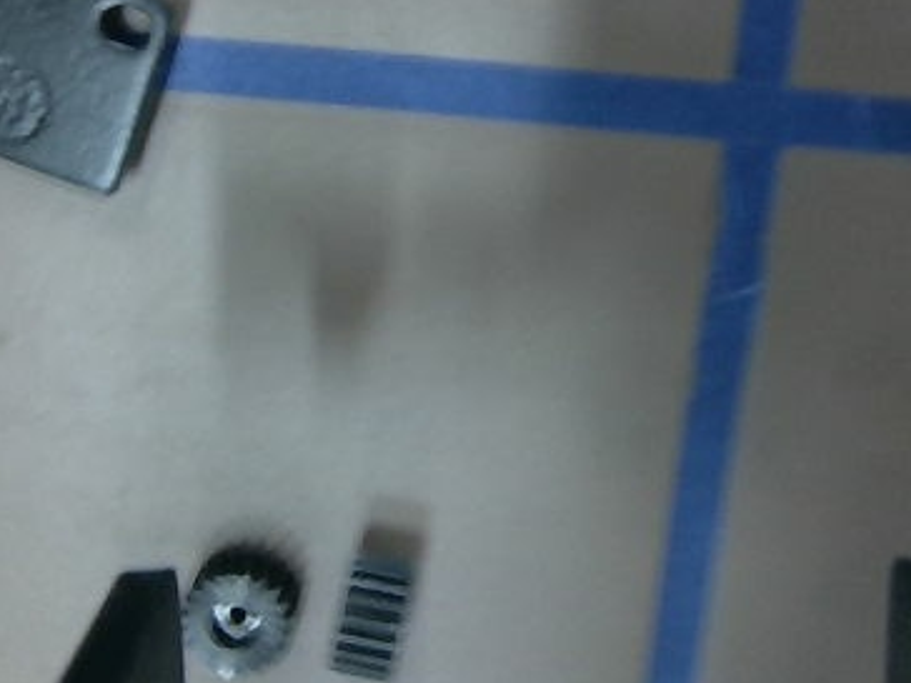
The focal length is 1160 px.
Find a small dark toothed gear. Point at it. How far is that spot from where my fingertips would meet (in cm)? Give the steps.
Where the fingertips would meet: pixel (527, 590), depth ≈ 16.0 cm
Small dark toothed gear: pixel (239, 619), depth ≈ 21.9 cm
Ahead = object depth - fingertip depth = 21.9 - 16.0 = 5.9 cm
Right of the fingertips ≈ -5.0 cm
Down from the fingertips ≈ 2.6 cm
Straight-line distance = √(ahead² + right² + down²) = √(5.9² + (-5.0)² + 2.6²) = 8.2 cm
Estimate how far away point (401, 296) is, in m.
0.212
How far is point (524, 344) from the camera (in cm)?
21.3
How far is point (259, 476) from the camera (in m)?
0.220
